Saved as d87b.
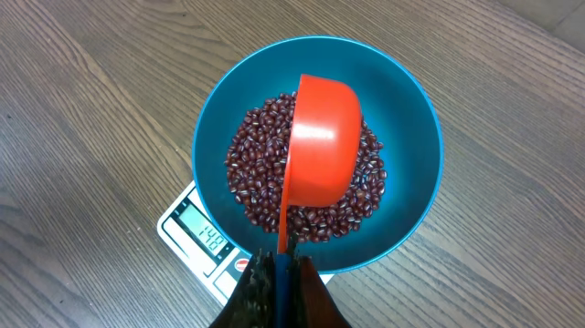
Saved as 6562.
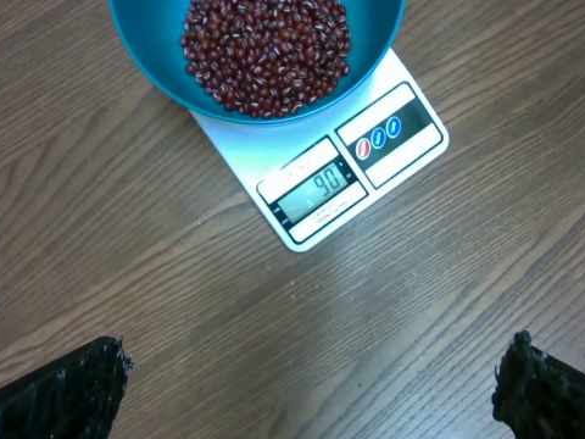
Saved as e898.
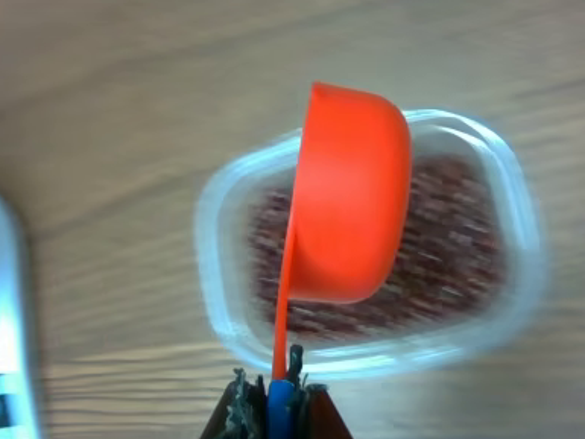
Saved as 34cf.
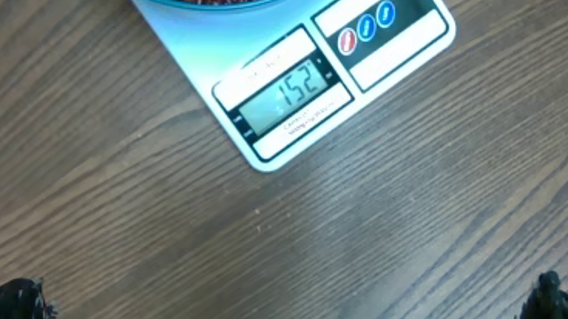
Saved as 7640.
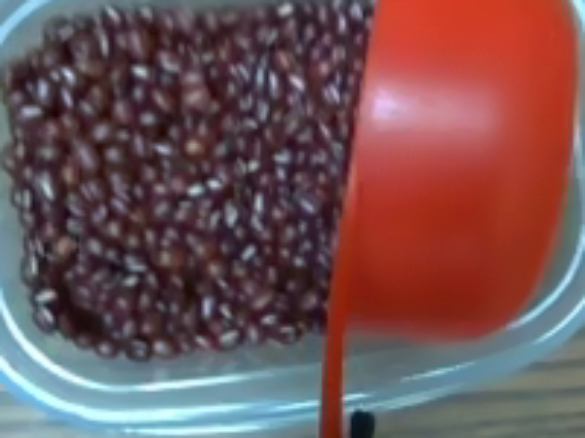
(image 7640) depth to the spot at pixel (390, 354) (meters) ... 0.23
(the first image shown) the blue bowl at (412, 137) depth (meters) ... 0.22
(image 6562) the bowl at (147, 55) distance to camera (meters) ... 0.24
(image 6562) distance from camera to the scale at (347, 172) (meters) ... 0.30
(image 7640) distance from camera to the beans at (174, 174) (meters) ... 0.25
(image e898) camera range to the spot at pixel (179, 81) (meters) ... 0.36
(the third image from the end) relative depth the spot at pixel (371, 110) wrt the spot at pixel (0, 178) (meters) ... -0.26
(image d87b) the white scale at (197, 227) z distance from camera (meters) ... 0.28
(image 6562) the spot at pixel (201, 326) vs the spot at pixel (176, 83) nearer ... spot at pixel (176, 83)
